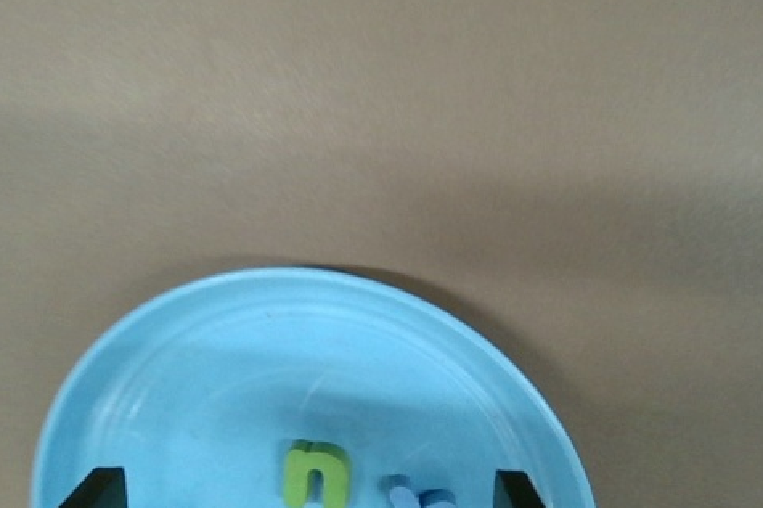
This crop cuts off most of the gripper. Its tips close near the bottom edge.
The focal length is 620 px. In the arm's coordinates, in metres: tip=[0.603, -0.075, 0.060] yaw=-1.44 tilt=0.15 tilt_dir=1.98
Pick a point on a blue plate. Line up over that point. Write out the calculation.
Blue plate: pixel (241, 365)
Going straight down, the gripper lands at: (345, 418)
Offset right in the image ≈ -0.039 m
Offset up in the image ≈ 0.019 m
Image right, in the arm's axes = (cos(yaw), sin(yaw)) = (cos(-1.44), sin(-1.44)) = (0.130, -0.991)
Image up, in the arm's axes = (-sin(yaw), cos(yaw)) = (0.991, 0.130)
Move = offset right · image right + offset up · image up = -0.039 · (0.130, -0.991) + 0.019 · (0.991, 0.130) = (0.014, 0.041) m
Goal = tip + move = (0.603, -0.075) + (0.014, 0.041) = (0.617, -0.034) m
Length of the move = √(0.014² + 0.041²) = 0.043 m
Already lined up (within 0.02 m)? 0.043 ≥ 0.02, so no
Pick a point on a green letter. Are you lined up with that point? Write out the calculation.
Green letter: pixel (309, 455)
Going straight down, the gripper lands at: (345, 418)
Offset right in the image ≈ -0.013 m
Offset up in the image ≈ -0.011 m
Image right, in the arm's axes = (cos(yaw), sin(yaw)) = (cos(-1.44), sin(-1.44)) = (0.130, -0.991)
Image up, in the arm's axes = (-sin(yaw), cos(yaw)) = (0.991, 0.130)
Move = offset right · image right + offset up · image up = -0.013 · (0.130, -0.991) + (-0.011) · (0.991, 0.130) = (-0.013, 0.011) m
Goal = tip + move = (0.603, -0.075) + (-0.013, 0.011) = (0.590, -0.064) m
Length of the move = √((-0.013)² + 0.011²) = 0.017 m
Lined up (within 0.02 m)? 0.017 < 0.02, so yes
